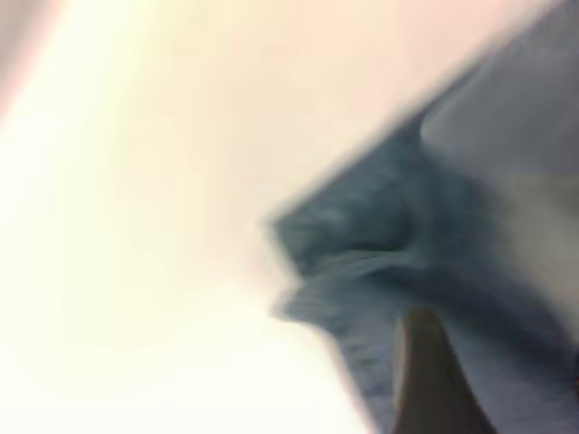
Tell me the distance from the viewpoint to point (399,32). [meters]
0.303m.

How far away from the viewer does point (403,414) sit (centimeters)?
8.6cm.

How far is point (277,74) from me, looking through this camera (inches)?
12.9in.

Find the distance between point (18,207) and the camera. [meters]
0.398m.

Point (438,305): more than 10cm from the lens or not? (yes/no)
Yes.

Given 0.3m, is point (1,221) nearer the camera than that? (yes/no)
No.

